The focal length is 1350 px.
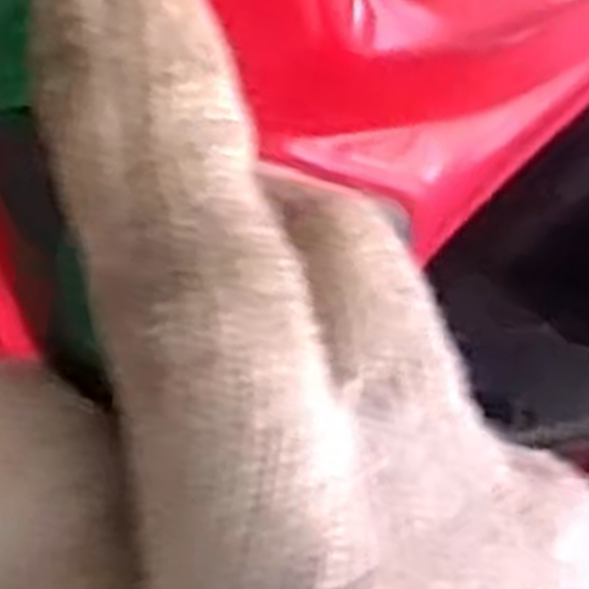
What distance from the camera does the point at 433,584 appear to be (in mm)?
159

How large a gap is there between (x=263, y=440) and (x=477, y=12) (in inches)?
10.42

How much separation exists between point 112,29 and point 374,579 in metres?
0.071

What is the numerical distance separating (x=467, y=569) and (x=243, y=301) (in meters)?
0.043

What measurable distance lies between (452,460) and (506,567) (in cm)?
1.5

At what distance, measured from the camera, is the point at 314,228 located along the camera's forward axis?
18.8 cm

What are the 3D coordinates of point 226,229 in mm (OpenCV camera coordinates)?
(-8, -7, 158)

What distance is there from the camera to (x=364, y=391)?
0.175 m

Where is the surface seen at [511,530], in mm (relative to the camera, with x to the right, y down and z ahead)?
(28, 30, 169)

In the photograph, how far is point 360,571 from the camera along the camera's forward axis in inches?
6.04

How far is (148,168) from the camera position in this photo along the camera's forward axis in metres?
0.159

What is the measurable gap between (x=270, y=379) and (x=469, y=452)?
0.109 ft

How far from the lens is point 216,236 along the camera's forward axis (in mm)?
157

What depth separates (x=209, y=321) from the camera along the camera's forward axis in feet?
0.507

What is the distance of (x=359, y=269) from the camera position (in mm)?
185

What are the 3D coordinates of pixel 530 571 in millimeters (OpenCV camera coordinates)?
(30, 35, 168)

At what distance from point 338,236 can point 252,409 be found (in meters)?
0.040

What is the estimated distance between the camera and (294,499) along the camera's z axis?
0.153 metres
